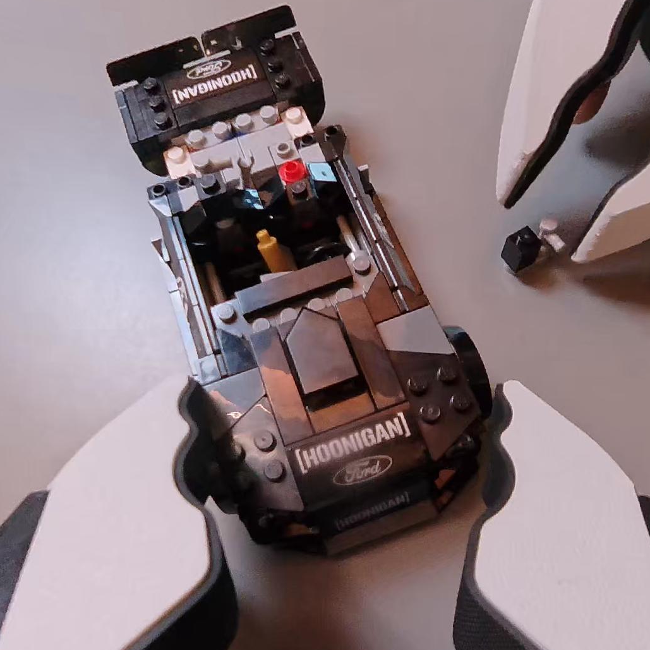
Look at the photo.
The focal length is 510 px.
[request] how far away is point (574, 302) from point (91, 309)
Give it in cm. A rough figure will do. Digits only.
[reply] 16
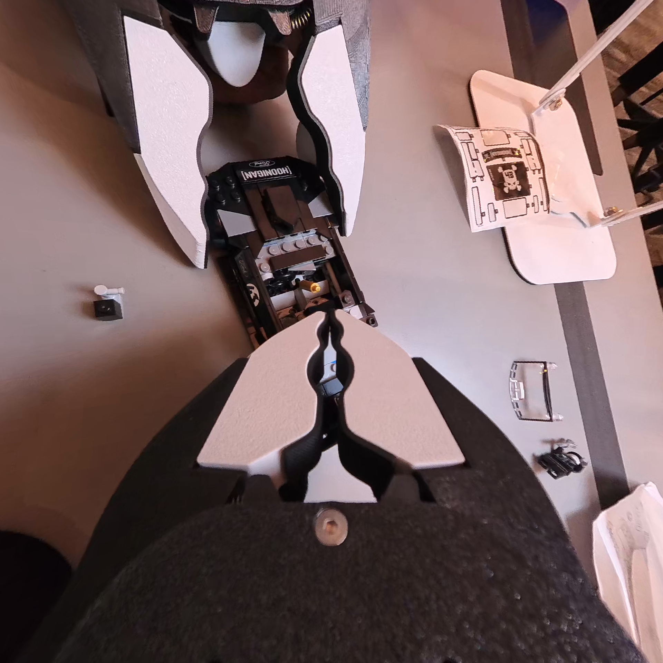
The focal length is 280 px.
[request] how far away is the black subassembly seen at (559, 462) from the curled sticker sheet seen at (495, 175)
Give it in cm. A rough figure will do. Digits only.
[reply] 25
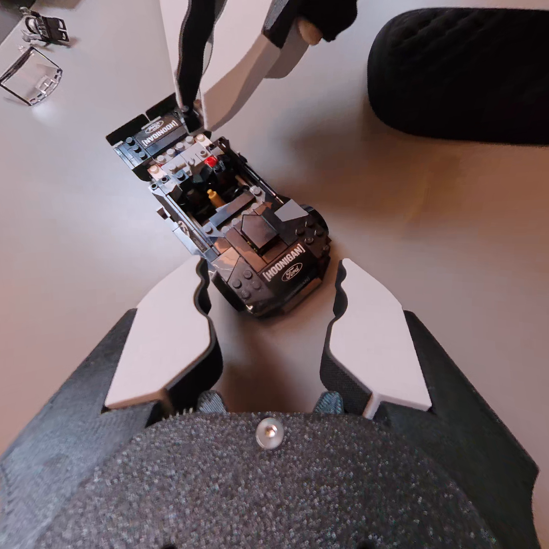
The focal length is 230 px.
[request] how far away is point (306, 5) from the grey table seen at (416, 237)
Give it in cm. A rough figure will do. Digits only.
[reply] 14
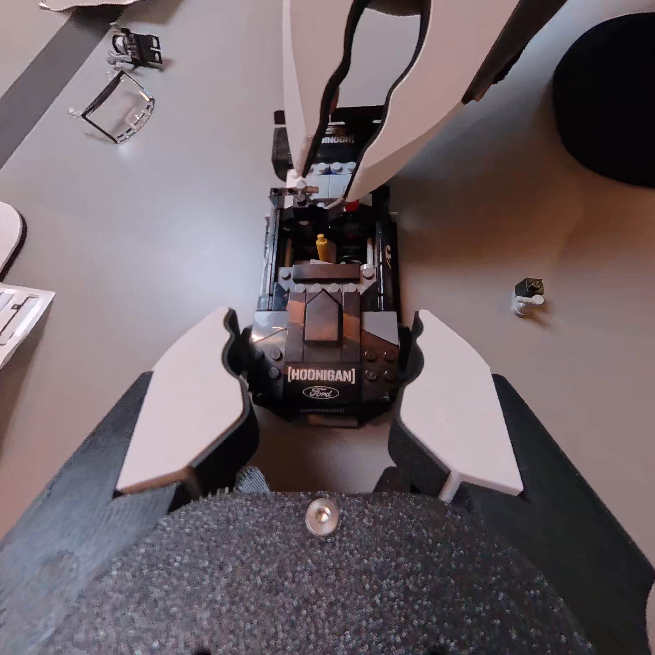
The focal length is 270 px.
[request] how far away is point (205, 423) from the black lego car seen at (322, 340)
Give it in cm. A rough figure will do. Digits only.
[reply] 5
